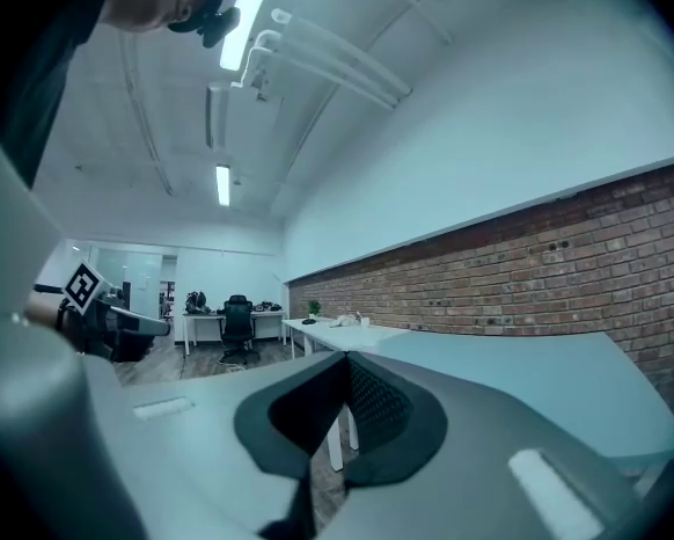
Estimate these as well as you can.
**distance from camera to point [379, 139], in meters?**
About 1.339 m from the camera.

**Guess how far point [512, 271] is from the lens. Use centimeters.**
I'd say 65.6 cm.

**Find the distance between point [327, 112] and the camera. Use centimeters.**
About 150.2 cm.

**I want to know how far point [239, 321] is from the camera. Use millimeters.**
That's 2660 mm.

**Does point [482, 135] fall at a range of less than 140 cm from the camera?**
yes

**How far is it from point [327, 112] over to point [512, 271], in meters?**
About 2.131 m.

